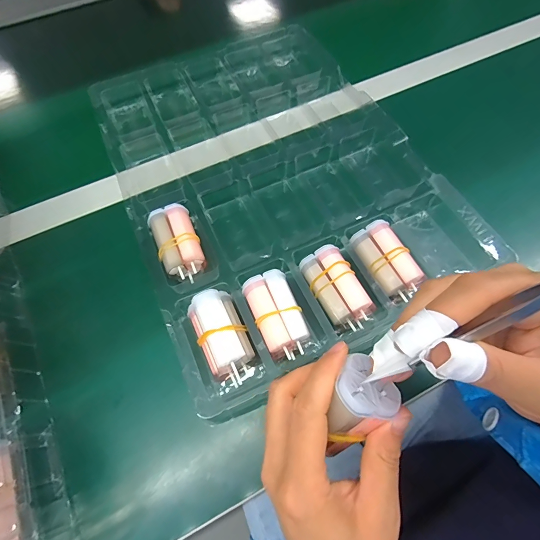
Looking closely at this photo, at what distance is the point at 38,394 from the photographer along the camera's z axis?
0.256m

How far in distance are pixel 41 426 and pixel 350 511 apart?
0.733 feet

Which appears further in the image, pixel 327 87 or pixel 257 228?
pixel 327 87

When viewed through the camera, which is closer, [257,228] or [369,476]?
[369,476]

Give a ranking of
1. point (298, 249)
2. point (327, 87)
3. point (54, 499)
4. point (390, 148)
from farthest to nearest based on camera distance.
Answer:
1. point (327, 87)
2. point (390, 148)
3. point (298, 249)
4. point (54, 499)

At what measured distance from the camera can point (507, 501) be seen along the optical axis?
0.688 feet

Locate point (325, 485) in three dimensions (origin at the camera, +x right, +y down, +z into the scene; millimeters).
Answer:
(28, 106, 163)

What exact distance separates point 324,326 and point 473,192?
1147 mm

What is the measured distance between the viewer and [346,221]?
323 mm

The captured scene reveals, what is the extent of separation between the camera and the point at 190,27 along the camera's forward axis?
145.7 cm

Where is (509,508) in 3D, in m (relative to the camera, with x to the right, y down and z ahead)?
(0.148, 0.148, 0.204)

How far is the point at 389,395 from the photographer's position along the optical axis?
0.176m

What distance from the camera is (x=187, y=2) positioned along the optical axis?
54.89 inches

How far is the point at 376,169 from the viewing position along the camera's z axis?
1.127 feet

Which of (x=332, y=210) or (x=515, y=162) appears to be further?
(x=515, y=162)

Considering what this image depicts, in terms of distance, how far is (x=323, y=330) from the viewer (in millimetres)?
280

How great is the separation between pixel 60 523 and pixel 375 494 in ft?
0.669

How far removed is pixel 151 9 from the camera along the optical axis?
4.524ft

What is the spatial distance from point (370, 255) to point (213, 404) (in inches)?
6.78

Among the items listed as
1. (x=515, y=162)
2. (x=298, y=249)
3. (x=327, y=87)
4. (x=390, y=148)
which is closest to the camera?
(x=298, y=249)

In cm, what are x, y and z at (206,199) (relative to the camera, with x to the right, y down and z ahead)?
(-6.5, -7.3, 34.0)

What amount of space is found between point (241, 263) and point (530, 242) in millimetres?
1312

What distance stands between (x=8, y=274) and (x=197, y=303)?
0.631ft
